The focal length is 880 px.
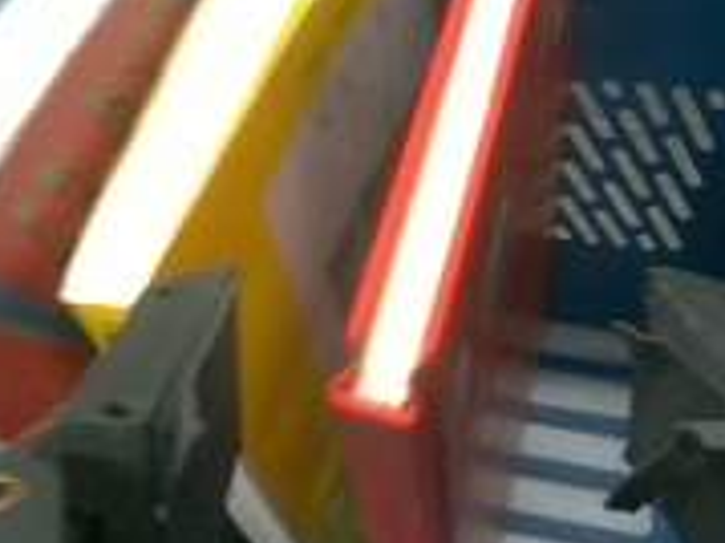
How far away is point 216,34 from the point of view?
0.582 feet

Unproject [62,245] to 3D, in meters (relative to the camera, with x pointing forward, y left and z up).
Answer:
(0.155, 0.053, 0.005)

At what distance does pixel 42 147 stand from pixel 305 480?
0.414 feet

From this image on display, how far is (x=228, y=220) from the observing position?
0.17m

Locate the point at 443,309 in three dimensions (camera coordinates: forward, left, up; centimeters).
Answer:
(10.6, -1.0, -0.5)

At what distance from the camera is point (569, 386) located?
14.36 inches

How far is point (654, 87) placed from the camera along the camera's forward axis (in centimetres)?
27.6

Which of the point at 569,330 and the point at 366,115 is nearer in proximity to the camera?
the point at 366,115

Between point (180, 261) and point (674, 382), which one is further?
point (180, 261)

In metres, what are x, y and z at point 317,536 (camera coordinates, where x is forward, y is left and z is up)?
(0.260, 0.013, -0.078)

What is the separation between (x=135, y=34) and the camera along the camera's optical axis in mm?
167

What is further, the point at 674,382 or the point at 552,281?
the point at 552,281

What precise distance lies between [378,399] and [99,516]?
0.04m

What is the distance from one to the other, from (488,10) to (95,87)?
2.82 inches

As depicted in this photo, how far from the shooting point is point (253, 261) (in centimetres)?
18.1

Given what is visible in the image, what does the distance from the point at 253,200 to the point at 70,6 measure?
0.05 meters

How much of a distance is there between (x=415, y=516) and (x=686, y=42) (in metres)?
0.19

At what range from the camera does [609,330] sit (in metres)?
0.38

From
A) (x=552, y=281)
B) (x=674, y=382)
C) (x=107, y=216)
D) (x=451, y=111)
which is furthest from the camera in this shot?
(x=552, y=281)

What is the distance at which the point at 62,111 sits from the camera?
0.15 meters

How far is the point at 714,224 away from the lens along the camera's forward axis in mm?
319

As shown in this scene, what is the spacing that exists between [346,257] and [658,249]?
15.9 centimetres

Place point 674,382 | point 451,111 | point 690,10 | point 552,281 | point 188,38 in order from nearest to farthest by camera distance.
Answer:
1. point 674,382
2. point 451,111
3. point 188,38
4. point 690,10
5. point 552,281
